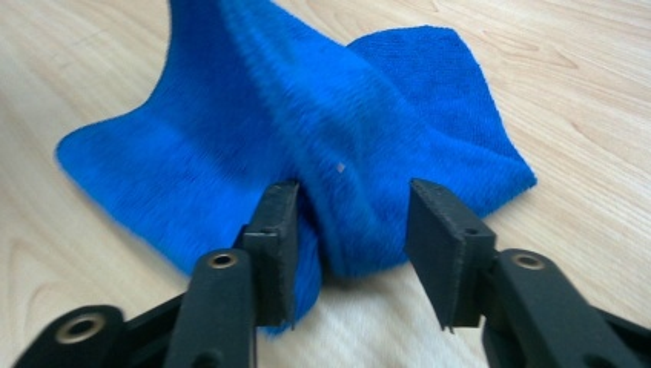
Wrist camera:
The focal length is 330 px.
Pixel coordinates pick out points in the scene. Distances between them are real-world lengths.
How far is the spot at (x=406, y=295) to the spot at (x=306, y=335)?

approx 0.041 meters

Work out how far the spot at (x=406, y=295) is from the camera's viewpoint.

I'd estimate 0.129 meters.

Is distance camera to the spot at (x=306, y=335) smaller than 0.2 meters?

yep

